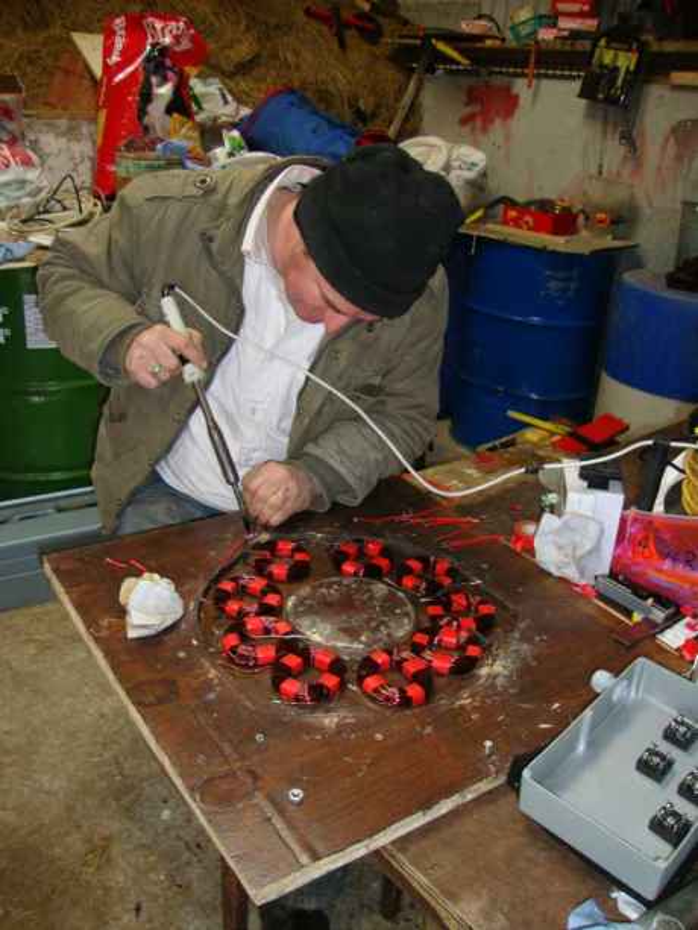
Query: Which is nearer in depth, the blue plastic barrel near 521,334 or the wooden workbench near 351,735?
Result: The wooden workbench.
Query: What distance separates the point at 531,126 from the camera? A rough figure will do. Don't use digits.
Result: Four hundred one centimetres.
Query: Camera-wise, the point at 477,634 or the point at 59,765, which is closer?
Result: The point at 477,634.
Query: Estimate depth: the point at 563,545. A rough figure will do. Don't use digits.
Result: Two hundred centimetres.
